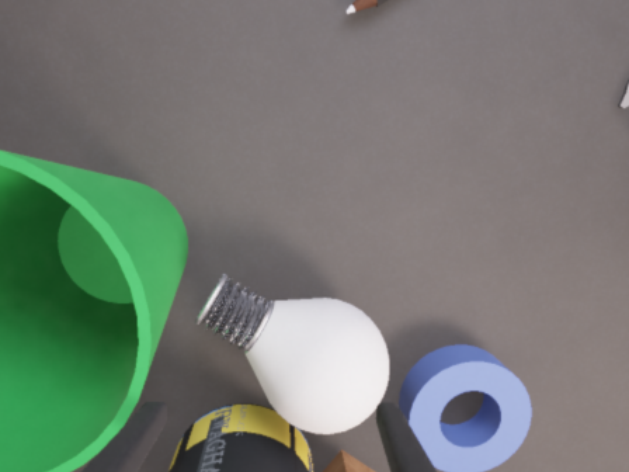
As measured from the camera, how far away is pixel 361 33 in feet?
0.641

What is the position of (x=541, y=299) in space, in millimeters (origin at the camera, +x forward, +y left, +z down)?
(227, -121, 34)

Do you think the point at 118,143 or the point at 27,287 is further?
the point at 118,143

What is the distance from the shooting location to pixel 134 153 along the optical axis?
19.7cm

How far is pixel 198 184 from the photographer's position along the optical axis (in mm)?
202

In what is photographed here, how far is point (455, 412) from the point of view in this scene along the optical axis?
0.235 metres

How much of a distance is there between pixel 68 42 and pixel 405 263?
0.190 metres

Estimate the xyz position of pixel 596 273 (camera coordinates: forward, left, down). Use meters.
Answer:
(0.226, -0.149, 0.020)

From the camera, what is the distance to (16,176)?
0.442ft

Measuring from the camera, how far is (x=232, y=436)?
0.194m

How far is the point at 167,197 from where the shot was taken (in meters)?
0.202

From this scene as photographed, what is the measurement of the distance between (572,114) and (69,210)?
248mm

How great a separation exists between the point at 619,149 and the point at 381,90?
12.6 cm

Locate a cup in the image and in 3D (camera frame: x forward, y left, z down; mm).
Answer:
[47, 312], at (177, 115, 33)

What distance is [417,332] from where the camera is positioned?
0.737 feet

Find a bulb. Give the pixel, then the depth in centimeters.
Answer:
(305,354), 16.6 centimeters

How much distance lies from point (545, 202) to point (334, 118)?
0.381 ft
